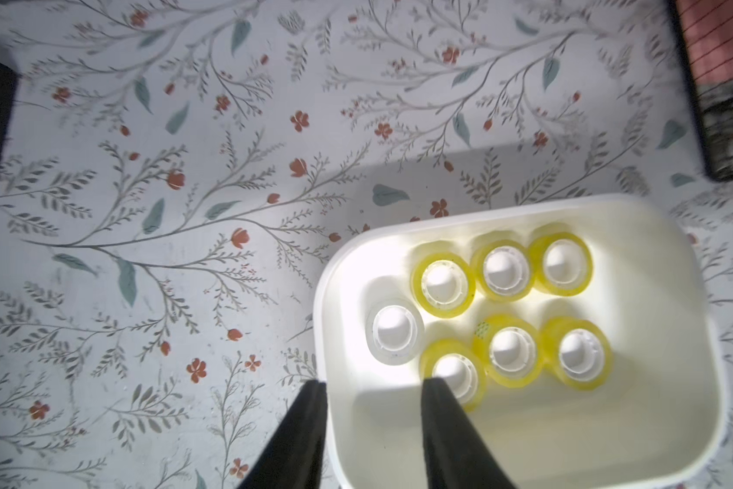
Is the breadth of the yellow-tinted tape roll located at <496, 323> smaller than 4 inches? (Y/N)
Y

